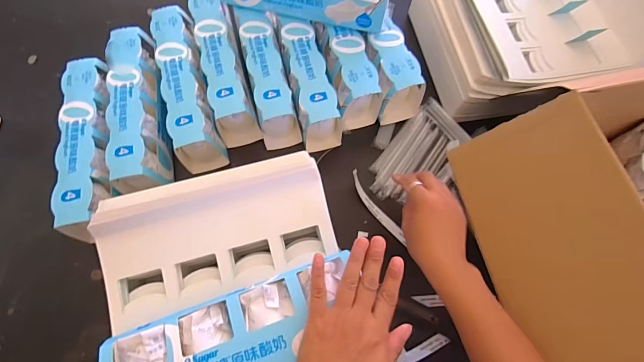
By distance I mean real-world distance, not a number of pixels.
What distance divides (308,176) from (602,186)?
0.317 meters

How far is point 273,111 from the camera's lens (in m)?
0.509

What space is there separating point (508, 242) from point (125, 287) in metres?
0.504

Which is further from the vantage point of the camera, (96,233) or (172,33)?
(172,33)

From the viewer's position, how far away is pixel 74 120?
1.597 ft

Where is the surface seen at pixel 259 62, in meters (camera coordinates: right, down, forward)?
(-0.098, -0.183, 0.532)

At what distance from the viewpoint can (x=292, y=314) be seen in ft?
1.192

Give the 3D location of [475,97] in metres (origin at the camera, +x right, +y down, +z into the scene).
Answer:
(0.238, -0.131, 0.555)

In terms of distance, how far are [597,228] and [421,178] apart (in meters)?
0.188

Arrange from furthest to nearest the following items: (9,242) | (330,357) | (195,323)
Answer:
(9,242)
(195,323)
(330,357)

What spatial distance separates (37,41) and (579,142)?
2.936 ft

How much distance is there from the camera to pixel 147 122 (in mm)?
509

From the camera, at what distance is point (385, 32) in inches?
22.04

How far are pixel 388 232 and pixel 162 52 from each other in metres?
0.449

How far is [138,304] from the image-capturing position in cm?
40.0

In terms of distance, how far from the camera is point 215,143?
52.2 cm

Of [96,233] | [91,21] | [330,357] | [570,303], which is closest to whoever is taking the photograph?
[330,357]

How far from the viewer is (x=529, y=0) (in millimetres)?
626

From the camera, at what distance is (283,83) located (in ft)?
1.711

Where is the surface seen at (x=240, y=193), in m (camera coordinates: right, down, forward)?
(-0.099, 0.015, 0.417)

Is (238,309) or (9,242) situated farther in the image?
(9,242)

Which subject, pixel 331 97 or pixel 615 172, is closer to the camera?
pixel 615 172

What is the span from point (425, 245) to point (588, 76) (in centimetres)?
40.3
